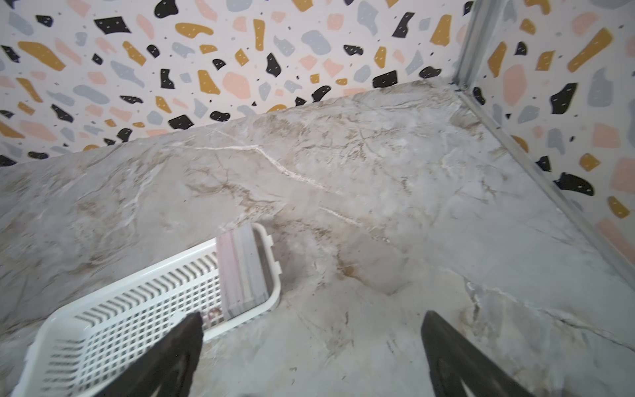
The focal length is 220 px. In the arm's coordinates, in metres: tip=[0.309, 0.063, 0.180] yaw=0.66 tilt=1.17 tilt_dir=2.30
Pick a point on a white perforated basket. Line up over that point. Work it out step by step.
White perforated basket: pixel (98, 332)
Going straight down, the gripper lands at: (342, 366)
Gap right in the picture ≈ -0.303 m
Gap up in the picture ≈ 0.034 m
Picture right, in the arm's axes = (cos(yaw), sin(yaw)) = (cos(0.66), sin(0.66)) = (0.790, 0.613)
Picture up, in the arm's axes = (-sin(yaw), cos(yaw)) = (-0.613, 0.790)
Move = gap right * picture right + gap up * picture up = -0.303 * (0.790, 0.613) + 0.034 * (-0.613, 0.790) = (-0.260, -0.159) m
New position = tip + move = (0.309, 0.063) + (-0.260, -0.159) = (0.049, -0.096) m
Distance to move = sqrt((-0.260)^2 + (-0.159)^2) = 0.305 m
Lined up before the move (within 0.02 m)? 0.305 >= 0.02, so no
